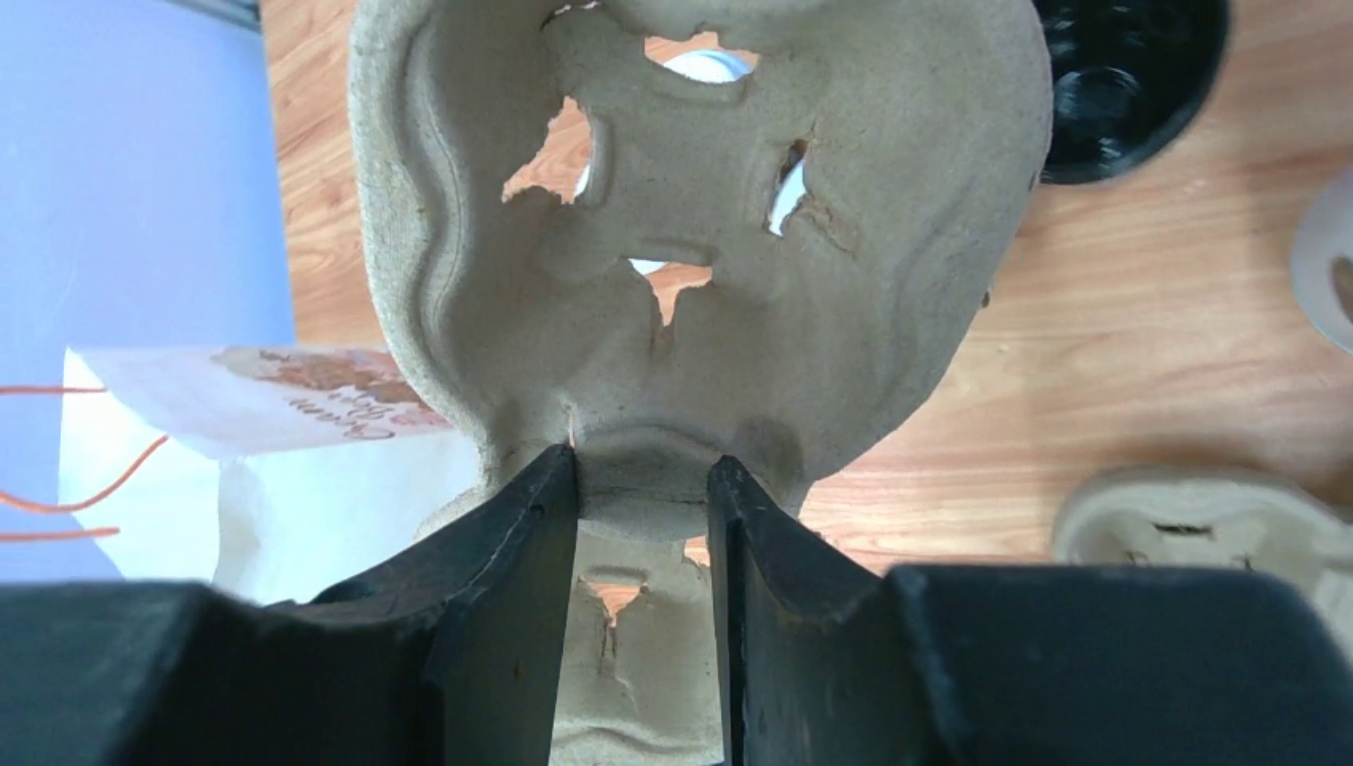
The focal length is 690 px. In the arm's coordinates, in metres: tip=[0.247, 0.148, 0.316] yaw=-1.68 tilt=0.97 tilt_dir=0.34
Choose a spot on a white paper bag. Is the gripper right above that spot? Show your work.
White paper bag: at (294, 479)
Spot straight below the gripper: (642, 461)
Gap right in the picture ≈ -0.278 m
Gap up in the picture ≈ -0.042 m
Picture right, in the arm's axes = (cos(yaw), sin(yaw)) = (cos(-1.68), sin(-1.68)) = (-0.109, -0.994)
Picture up, in the arm's axes = (-sin(yaw), cos(yaw)) = (0.994, -0.109)
Move = gap right · picture right + gap up · picture up = -0.278 · (-0.109, -0.994) + (-0.042) · (0.994, -0.109) = (-0.011, 0.281) m
New position = tip + move = (0.247, 0.148) + (-0.011, 0.281) = (0.236, 0.429) m
Distance to move = √((-0.011)² + 0.281²) = 0.281 m
Lined up (within 0.02 m)? 0.281 ≥ 0.02, so no
